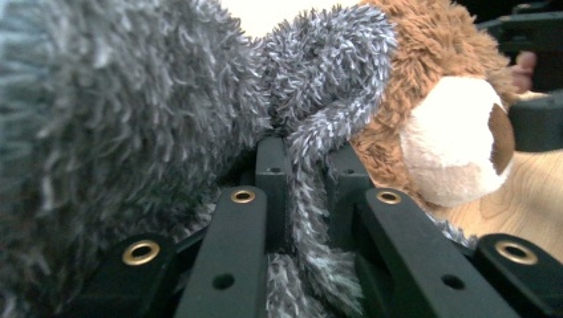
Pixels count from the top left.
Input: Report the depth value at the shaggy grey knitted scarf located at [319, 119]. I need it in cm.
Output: 10 cm
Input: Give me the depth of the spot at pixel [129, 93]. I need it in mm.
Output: 58 mm
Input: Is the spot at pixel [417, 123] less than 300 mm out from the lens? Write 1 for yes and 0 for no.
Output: 1
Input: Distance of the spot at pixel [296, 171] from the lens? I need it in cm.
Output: 9 cm
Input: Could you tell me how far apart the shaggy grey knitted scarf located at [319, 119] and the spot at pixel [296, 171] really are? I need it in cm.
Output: 2 cm
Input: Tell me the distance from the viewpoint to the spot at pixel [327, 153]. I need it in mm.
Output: 96 mm
